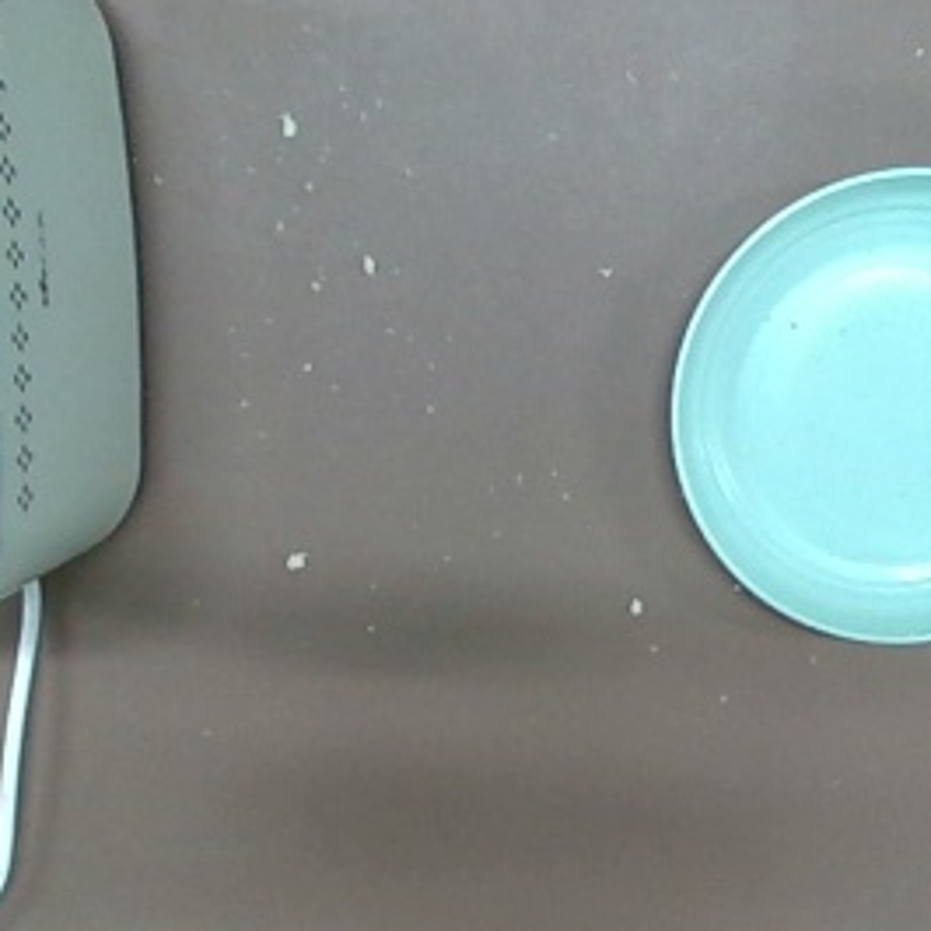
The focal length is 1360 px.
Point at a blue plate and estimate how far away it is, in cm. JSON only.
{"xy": [911, 390], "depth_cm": 57.7}
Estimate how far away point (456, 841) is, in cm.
62.2
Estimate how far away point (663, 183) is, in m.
0.567
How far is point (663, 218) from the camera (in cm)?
56.9
